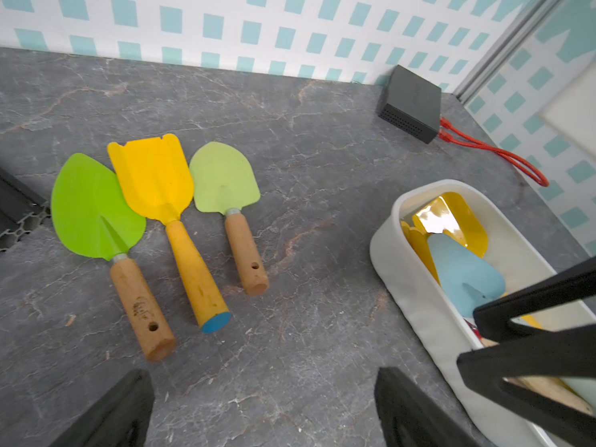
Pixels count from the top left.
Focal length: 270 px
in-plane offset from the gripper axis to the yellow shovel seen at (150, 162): Left by 4.5 inches, up by 0.8 inches.
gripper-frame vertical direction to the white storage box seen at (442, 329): Down.
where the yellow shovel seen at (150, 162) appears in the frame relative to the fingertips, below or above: Above.
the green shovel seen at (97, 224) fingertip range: 8.6 inches.
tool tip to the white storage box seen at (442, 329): 8.8 inches.
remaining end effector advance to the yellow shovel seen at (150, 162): 8.7 inches.
